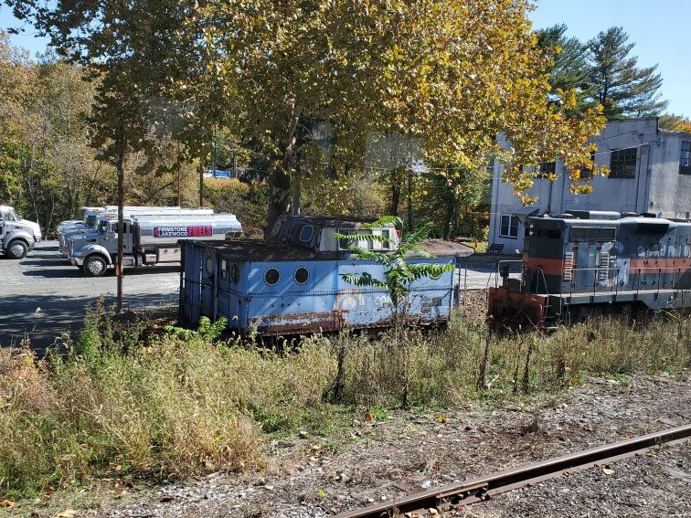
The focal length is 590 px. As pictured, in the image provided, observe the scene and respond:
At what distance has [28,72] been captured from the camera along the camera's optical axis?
4573 centimetres

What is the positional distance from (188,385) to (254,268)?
13.0 feet

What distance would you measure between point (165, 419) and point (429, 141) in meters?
9.32

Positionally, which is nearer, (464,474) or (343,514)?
(343,514)

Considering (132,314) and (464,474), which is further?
(132,314)

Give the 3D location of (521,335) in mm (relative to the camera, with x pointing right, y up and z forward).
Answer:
(3894, -1708, 13485)

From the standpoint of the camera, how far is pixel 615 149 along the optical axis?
29081 millimetres

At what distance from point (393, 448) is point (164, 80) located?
7.62m

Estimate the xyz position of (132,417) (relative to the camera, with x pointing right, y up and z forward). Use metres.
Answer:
(-2.53, -1.87, 6.87)

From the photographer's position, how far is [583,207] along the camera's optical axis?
31.5 meters

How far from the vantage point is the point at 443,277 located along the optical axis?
1388 cm

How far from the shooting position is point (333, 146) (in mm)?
14740

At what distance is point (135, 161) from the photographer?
36.5 metres

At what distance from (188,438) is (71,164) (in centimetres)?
3823

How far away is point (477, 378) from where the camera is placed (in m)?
9.97

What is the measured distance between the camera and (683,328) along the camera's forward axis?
44.5ft

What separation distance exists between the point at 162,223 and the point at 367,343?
635 inches

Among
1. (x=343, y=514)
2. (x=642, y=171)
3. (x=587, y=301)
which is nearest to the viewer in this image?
(x=343, y=514)

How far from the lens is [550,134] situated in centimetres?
1556

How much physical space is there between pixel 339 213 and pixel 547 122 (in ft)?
18.9

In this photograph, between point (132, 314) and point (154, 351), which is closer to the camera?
point (154, 351)

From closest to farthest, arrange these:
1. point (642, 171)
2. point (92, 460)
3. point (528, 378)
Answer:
point (92, 460)
point (528, 378)
point (642, 171)

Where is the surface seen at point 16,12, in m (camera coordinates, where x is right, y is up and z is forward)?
(-6.77, 5.09, 11.80)
